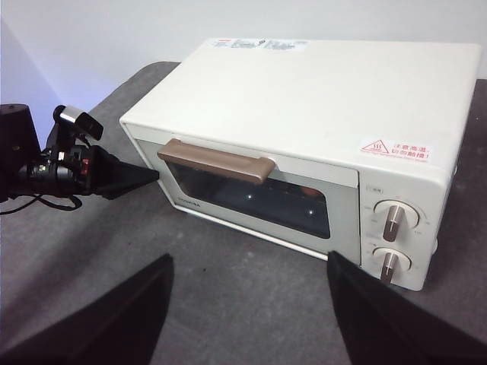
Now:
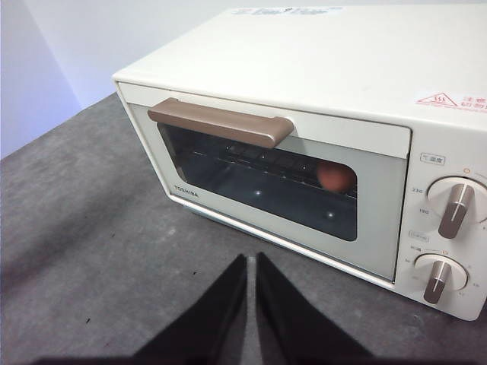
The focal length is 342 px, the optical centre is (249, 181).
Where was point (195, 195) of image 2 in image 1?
[198, 205]
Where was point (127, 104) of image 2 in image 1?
[134, 139]
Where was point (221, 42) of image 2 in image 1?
[208, 80]
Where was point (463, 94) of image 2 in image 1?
[394, 141]
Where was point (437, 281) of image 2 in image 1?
[388, 268]
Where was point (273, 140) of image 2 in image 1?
[261, 179]
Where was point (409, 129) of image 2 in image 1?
[356, 171]
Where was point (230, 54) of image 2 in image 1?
[218, 95]
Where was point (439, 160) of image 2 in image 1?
[379, 190]
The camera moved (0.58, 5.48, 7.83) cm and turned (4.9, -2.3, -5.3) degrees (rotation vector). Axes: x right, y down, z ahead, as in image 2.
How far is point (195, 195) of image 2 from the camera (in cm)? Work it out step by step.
In image 1: (198, 205)
Lens distortion: small
With the camera's turn undone = (198, 205) rotated by (-4.9, 2.3, 5.3) degrees = (208, 230)
Disparity in y = 230 - 195 = 35 px
Pixels from centre = 230 - 181 = 49 px
Depth = (focal length * move down - pixels from centre * move ahead) / disparity = (342 * 5.48 - 49 * 7.83) / 35 = (1874.16 - 383.67) / 35 = 1490.49 / 35 = 42.6 cm
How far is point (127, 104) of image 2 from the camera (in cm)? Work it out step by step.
In image 1: (134, 139)
Lens distortion: small
With the camera's turn undone = (134, 139) rotated by (-4.9, 2.3, 5.3) degrees = (153, 159)
Disparity in y = 159 - 104 = 55 px
Pixels from centre = 159 - 181 = -22 px
Depth = (focal length * move down - pixels from centre * move ahead) / disparity = (342 * 5.48 - (-22) * 7.83) / 55 = (1874.16 - (-172.26)) / 55 = 2046.42 / 55 = 37.2 cm
